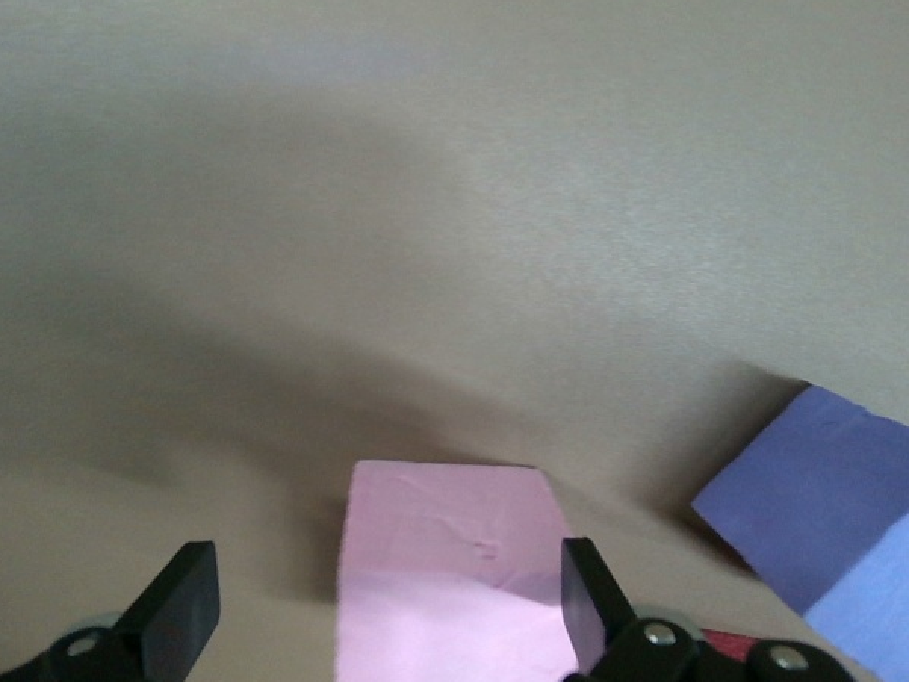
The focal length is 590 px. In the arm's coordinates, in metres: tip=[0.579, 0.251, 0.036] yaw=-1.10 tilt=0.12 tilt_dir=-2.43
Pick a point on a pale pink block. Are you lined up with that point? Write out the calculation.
Pale pink block: pixel (449, 554)
Going straight down, the gripper lands at: (390, 546)
Gap right in the picture ≈ 0.016 m
Gap up in the picture ≈ 0.005 m
Picture right, in the arm's axes = (cos(yaw), sin(yaw)) = (cos(-1.10), sin(-1.10)) = (0.454, -0.891)
Picture up, in the arm's axes = (-sin(yaw), cos(yaw)) = (0.891, 0.454)
Move = gap right × picture right + gap up × picture up = 0.016 × (0.454, -0.891) + 0.005 × (0.891, 0.454) = (0.012, -0.012) m
New position = tip + move = (0.579, 0.251) + (0.012, -0.012) = (0.591, 0.239) m
Length of the move = √(0.012² + (-0.012)²) = 0.017 m
Lined up (within 0.02 m)? 0.017 < 0.02, so yes
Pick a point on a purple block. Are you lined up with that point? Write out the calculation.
Purple block: pixel (809, 504)
Going straight down, the gripper lands at: (390, 546)
Gap right in the picture ≈ 0.123 m
Gap up in the picture ≈ 0.006 m
Picture right, in the arm's axes = (cos(yaw), sin(yaw)) = (cos(-1.10), sin(-1.10)) = (0.454, -0.891)
Picture up, in the arm's axes = (-sin(yaw), cos(yaw)) = (0.891, 0.454)
Move = gap right × picture right + gap up × picture up = 0.123 × (0.454, -0.891) + 0.006 × (0.891, 0.454) = (0.061, -0.107) m
New position = tip + move = (0.579, 0.251) + (0.061, -0.107) = (0.640, 0.144) m
Length of the move = √(0.061² + (-0.107)²) = 0.123 m
Lined up (within 0.02 m)? 0.123 ≥ 0.02, so no
